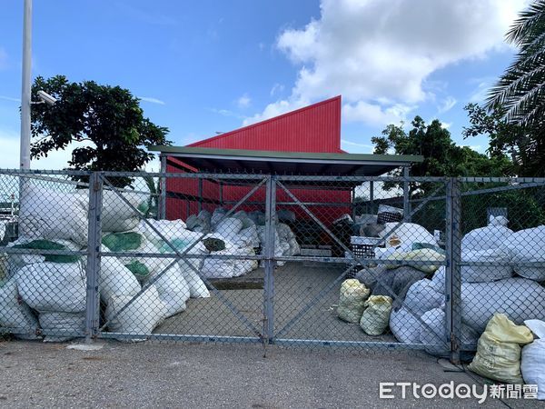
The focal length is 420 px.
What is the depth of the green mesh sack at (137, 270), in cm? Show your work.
Opposite edges: (131, 261), (147, 279)
Physical size ≈ 30.6 cm
Size in the image = √((147 − 131)² + (279 − 261)²) = 24 px
Distance = focal length × physical size ÷ size in the image = 420 × 30.6 ÷ 24 = 535.5 cm
